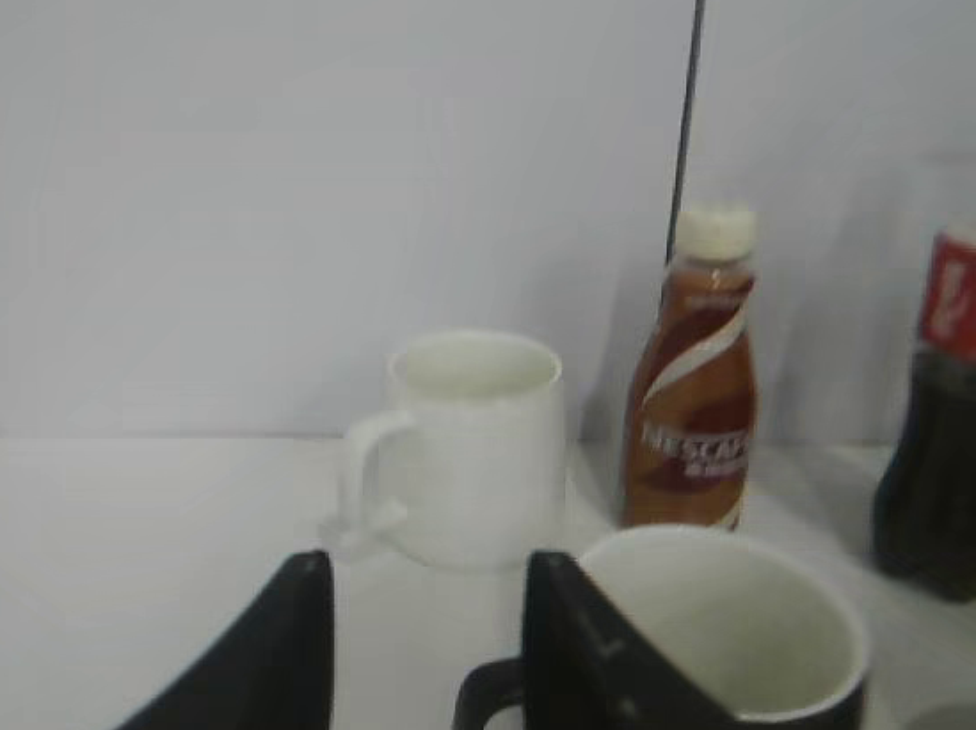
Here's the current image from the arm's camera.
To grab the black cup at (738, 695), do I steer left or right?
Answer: Relative to the gripper, the black cup at (738, 695) is on the right.
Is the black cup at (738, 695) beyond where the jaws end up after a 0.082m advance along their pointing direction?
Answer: yes
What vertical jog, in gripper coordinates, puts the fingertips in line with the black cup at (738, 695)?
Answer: In the gripper frame, the vertical correction needed to align with the black cup at (738, 695) is 0.107m down.
